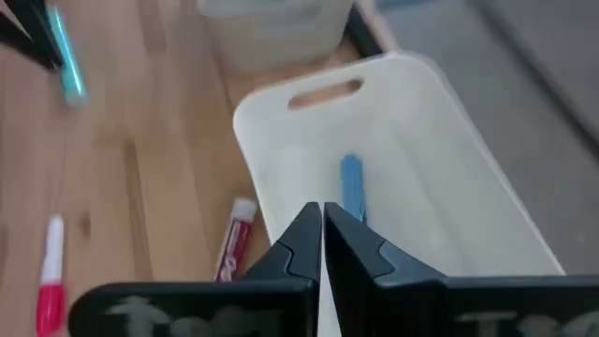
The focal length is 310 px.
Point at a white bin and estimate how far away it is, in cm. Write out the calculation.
Location: (271, 33)
Edges: (213, 36), (342, 36)
Span in the image = 342 - 213 = 129 px
Actual span ≈ 11.9 cm
Depth = focal length · actual span / span in the image = 310 · 11.9 / 129 = 28.6 cm
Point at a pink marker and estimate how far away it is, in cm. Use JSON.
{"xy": [52, 293], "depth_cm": 21.9}
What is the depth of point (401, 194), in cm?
24.7
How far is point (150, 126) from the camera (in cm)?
28.2
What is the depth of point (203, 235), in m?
0.243
